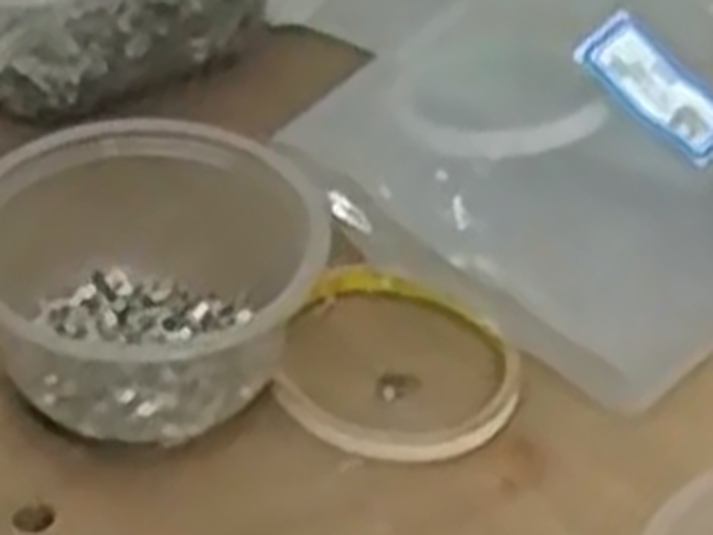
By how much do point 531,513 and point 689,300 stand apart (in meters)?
0.11

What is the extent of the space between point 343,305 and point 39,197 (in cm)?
11.4

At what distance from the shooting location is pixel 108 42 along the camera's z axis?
0.67 meters

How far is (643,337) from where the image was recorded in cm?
59.5

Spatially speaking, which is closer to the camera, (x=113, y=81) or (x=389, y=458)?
(x=389, y=458)

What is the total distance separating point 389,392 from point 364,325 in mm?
31

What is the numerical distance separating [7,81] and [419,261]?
0.18 metres

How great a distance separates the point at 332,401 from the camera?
0.57 m

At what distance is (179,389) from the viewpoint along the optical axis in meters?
0.55

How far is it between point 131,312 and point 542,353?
0.445ft

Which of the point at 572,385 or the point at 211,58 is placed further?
the point at 211,58

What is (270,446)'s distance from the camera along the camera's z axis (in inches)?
21.89

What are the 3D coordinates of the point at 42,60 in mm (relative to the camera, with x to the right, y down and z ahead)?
(-120, -79, 662)

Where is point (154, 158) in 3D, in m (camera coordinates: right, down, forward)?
(-0.066, -0.035, 0.575)

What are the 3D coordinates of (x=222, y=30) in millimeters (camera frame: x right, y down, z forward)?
(-53, -94, 695)

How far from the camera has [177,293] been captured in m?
0.59

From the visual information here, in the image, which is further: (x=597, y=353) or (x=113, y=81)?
(x=113, y=81)

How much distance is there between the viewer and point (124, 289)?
596 mm

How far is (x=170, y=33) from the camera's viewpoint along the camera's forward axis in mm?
680

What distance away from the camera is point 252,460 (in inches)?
21.75

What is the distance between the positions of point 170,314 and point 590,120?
0.18m
